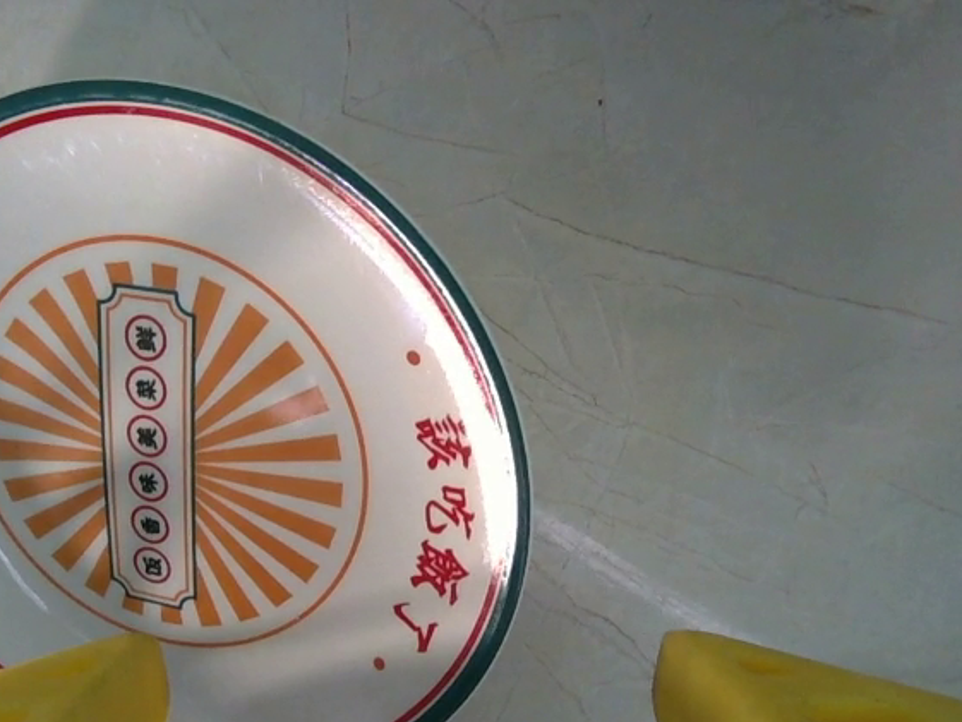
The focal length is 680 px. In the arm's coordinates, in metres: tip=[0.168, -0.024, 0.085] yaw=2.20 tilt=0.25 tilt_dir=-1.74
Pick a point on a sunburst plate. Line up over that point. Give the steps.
Sunburst plate: pixel (192, 431)
Going straight down, the gripper lands at: (455, 497)
Error right in the image ≈ -0.066 m
Error up in the image ≈ 0.010 m
Image right, in the arm's axes = (cos(yaw), sin(yaw)) = (cos(2.20), sin(2.20)) = (-0.589, 0.808)
Image up, in the arm's axes = (-sin(yaw), cos(yaw)) = (-0.808, -0.589)
Move = error right × image right + error up × image up = -0.066 × (-0.589, 0.808) + 0.010 × (-0.808, -0.589) = (0.031, -0.059) m
New position = tip + move = (0.168, -0.024) + (0.031, -0.059) = (0.199, -0.083) m
Length of the move = √(0.031² + (-0.059)²) = 0.067 m
Lined up already (within 0.02 m)? 0.067 ≥ 0.02, so no
